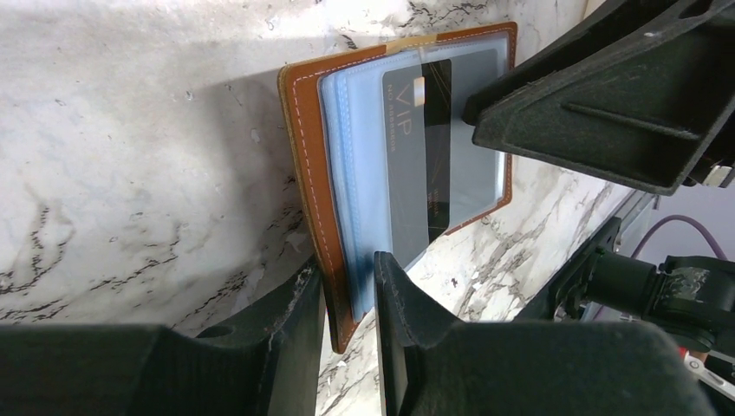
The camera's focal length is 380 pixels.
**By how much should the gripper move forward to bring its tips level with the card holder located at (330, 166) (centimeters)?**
0.6 centimeters

